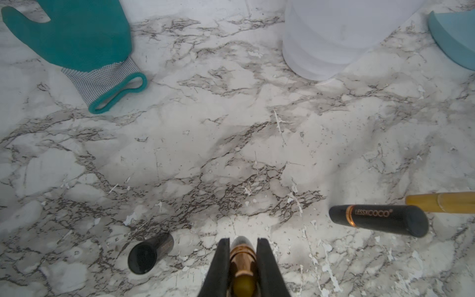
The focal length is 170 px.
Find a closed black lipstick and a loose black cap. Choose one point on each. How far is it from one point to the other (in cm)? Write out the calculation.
Closed black lipstick: at (381, 221), depth ≈ 12.8 cm
Loose black cap: at (148, 252), depth ≈ 11.9 cm
Offset across the image ≈ 17.5 cm
Depth offset = 12.8 - 11.9 = 0.9 cm
Straight-line distance = sqrt(offset across the image^2 + depth offset^2) = sqrt(17.5^2 + 0.9^2) = 17.5 cm
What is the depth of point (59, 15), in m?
0.202
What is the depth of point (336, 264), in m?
0.174
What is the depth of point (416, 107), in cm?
24.3
